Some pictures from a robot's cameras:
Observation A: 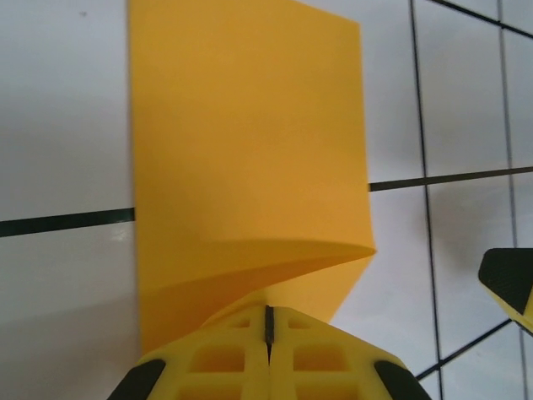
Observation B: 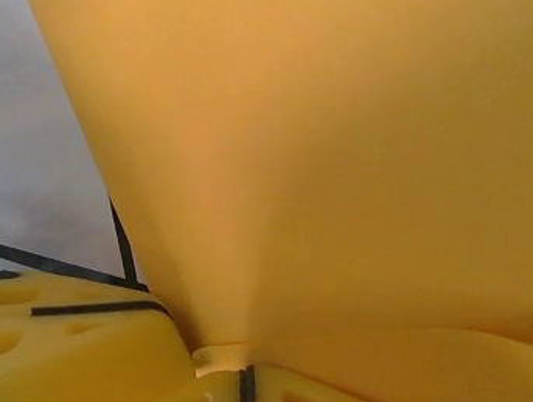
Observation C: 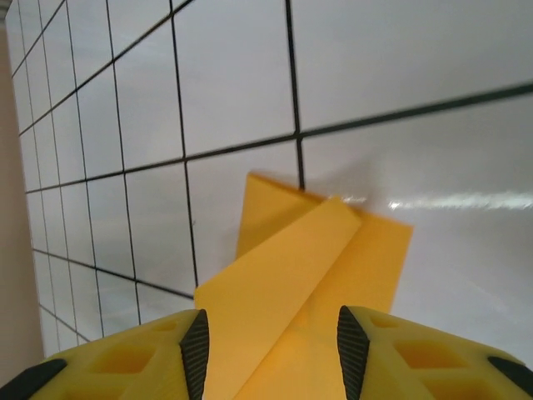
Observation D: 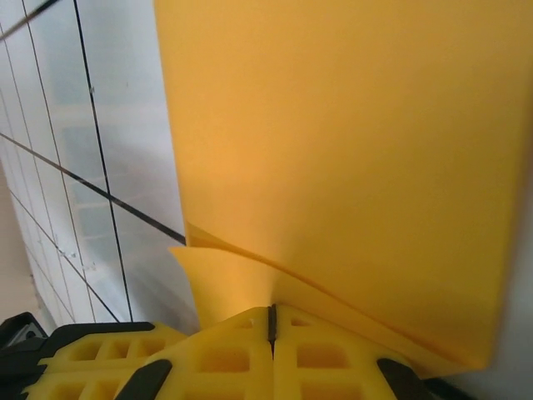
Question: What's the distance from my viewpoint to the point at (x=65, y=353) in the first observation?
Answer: 0.089 metres.

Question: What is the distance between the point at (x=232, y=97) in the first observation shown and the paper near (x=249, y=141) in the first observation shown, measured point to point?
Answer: 0.016 metres.

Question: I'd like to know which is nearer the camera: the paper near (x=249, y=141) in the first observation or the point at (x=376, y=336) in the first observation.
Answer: The paper near (x=249, y=141) in the first observation.

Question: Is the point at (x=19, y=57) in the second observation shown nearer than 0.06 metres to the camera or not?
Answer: No.

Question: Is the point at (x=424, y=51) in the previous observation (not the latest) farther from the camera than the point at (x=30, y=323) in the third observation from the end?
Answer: Yes.

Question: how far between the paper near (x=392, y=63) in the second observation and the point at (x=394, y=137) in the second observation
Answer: 0.008 metres.

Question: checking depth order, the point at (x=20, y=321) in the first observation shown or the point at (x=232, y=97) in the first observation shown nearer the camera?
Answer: The point at (x=20, y=321) in the first observation shown.

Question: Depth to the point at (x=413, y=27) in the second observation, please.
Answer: 0.063 metres.

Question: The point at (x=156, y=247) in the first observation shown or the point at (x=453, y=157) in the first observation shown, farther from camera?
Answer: The point at (x=453, y=157) in the first observation shown.

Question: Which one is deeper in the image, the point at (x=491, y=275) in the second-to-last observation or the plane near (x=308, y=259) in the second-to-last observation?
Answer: The plane near (x=308, y=259) in the second-to-last observation.

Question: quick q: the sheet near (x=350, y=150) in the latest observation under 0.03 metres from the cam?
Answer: No.

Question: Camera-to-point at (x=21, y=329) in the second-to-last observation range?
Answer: 0.589 metres.

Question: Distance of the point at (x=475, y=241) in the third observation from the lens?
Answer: 0.114 metres.

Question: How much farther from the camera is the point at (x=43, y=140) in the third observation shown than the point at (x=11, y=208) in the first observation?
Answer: 0.385 metres.

